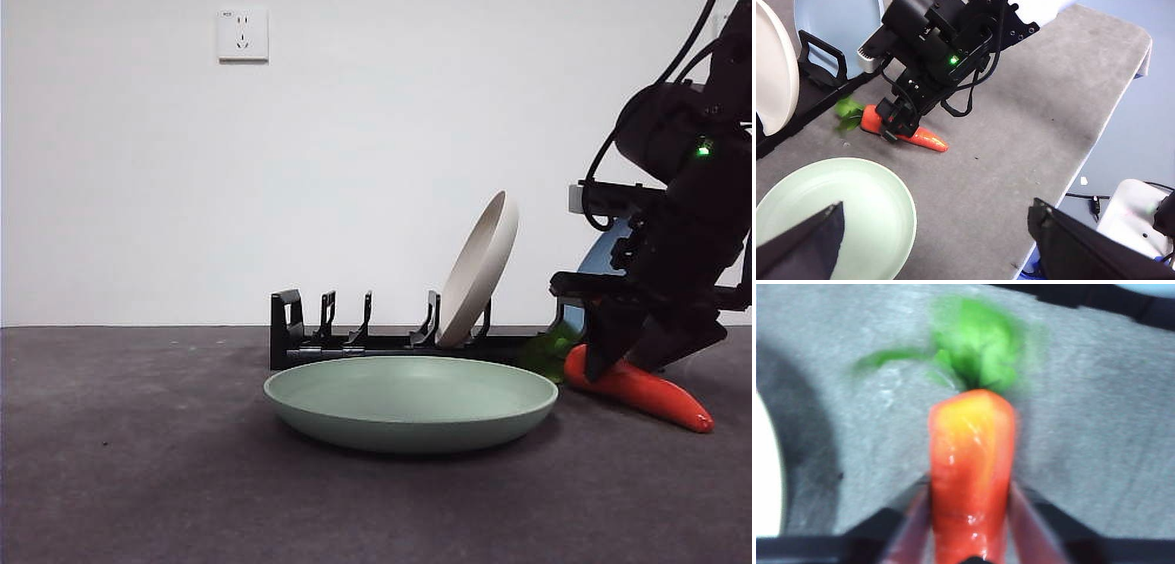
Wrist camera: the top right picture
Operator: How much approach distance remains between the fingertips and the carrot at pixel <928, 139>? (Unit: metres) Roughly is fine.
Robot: About 0.37m.
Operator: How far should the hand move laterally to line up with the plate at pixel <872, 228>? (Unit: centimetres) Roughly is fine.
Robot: Left 8cm.
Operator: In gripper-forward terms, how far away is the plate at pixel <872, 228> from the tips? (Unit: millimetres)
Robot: About 256mm.
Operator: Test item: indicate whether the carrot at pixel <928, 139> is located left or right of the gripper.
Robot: Left.
